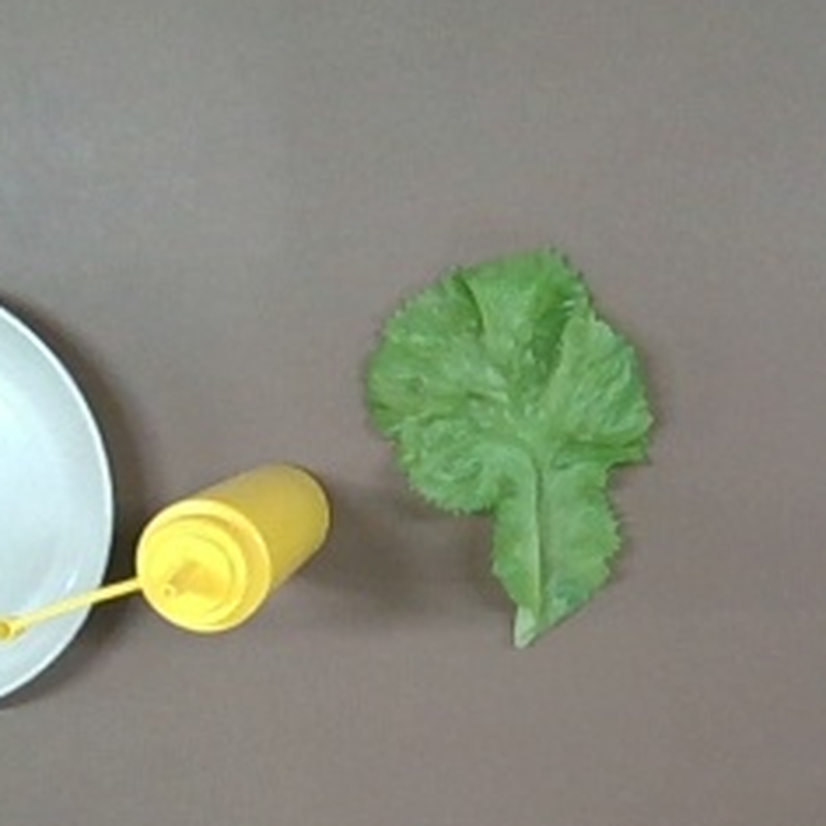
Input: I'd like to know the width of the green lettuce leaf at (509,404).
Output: Somewhere near 10.7 centimetres.
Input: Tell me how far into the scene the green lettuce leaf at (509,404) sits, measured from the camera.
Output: The green lettuce leaf at (509,404) sits about 58.8 centimetres away.
